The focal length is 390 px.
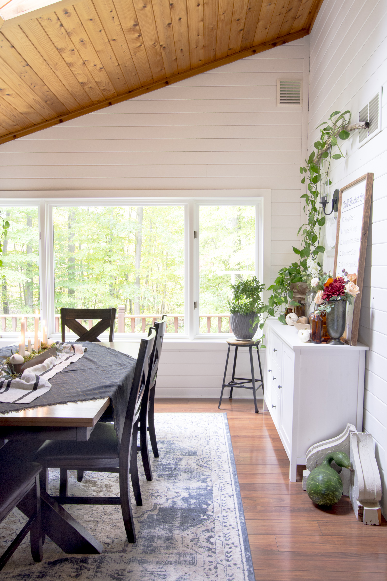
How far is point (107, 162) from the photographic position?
12.6 ft

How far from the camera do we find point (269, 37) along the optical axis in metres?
3.62

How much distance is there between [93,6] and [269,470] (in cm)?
332

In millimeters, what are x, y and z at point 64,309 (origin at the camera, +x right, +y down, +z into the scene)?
(-1078, 157, 3234)

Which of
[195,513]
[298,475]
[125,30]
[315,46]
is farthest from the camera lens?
[315,46]

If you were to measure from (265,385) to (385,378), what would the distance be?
156cm

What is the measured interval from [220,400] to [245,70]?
124 inches

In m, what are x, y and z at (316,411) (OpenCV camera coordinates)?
(0.75, 0.74, 2.34)

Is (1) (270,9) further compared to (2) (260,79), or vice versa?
(2) (260,79)

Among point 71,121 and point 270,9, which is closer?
point 270,9

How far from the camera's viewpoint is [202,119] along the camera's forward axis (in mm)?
3777

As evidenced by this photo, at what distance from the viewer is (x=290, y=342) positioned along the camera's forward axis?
8.04ft

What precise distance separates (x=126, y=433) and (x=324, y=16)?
3.54 meters

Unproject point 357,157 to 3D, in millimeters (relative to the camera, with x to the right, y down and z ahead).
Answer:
(1061, -860, 2490)

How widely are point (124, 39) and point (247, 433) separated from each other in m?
3.25

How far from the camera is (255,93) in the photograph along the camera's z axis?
12.3ft

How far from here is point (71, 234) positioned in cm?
401

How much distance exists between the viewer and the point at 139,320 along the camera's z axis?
160 inches

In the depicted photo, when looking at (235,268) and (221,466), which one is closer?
(221,466)

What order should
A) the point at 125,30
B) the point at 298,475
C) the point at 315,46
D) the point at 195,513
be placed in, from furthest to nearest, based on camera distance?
the point at 315,46
the point at 125,30
the point at 298,475
the point at 195,513

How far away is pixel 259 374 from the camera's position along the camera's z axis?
3916 millimetres

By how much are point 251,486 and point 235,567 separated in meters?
0.67

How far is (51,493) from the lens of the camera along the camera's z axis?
2.26 metres
